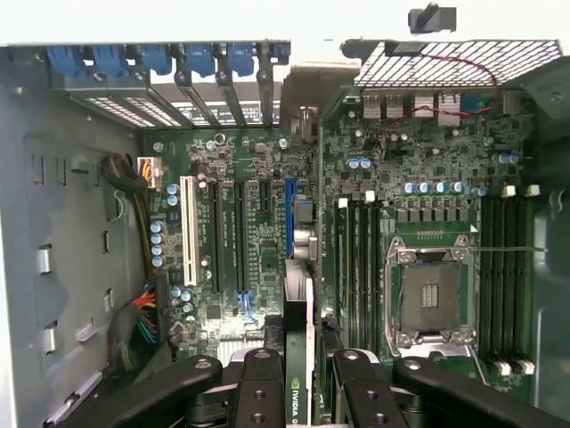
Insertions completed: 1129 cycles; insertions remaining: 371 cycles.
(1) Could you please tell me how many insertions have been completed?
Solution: 1129 cycles of insertion have been completed.
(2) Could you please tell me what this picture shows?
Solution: It shows a robot gripper holding a card inside an open computer case, above a green motherboard with slots and cables.
(3) Tell me the distance from the viewpoint to the gpu near (x=298, y=325). In mm, please.
Solution: 128
(4) does the camera sit more than 150 millimetres from the green motherboard near (x=428, y=222)
Solution: Yes.
(5) In this picture, how far from the camera is the point at (x=215, y=26), in mm?
Solution: 132
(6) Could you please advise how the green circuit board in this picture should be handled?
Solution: Hold it by its edges and ground yourself first, so that static or pressure doesn't damage its components.
(7) Please identify which of the card near (x=298, y=358) and the case wall near (x=53, y=222) is nearest the camera.
Solution: card
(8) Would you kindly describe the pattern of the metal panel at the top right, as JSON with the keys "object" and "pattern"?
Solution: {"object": "metal panel at the top right", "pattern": "grid of small openings"}
